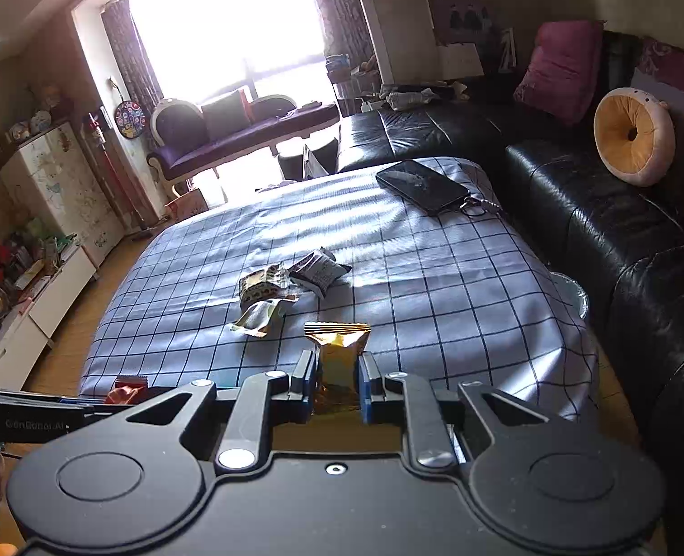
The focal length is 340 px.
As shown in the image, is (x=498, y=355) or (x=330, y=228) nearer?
(x=498, y=355)

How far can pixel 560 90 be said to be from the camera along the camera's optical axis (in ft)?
4.081

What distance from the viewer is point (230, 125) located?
105.10 inches

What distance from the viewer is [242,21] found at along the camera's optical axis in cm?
229.9

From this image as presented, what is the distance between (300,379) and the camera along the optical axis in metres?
0.103

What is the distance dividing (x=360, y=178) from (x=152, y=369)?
45.9 cm

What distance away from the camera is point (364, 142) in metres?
1.570

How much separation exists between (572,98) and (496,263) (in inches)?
60.59

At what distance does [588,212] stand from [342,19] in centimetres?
242.8

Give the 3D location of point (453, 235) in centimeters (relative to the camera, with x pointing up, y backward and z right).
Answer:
(5.5, -41.6, 14.4)

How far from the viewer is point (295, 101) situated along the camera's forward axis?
107.14 inches

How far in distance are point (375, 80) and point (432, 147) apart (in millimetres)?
1347

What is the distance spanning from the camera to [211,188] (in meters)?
3.039

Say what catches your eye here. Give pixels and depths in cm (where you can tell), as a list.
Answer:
- gold snack packet (338,352): 13.1 cm
- black phone (421,185): 50.4 cm
- black leather sofa (606,203): 72.4 cm
- round orange cushion (631,135)

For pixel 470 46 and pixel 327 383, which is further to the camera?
pixel 470 46

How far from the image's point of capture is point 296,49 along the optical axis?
253.2 cm

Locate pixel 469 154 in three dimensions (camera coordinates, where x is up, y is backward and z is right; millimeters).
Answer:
(514, -1270, 530)

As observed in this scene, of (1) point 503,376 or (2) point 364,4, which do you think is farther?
(2) point 364,4
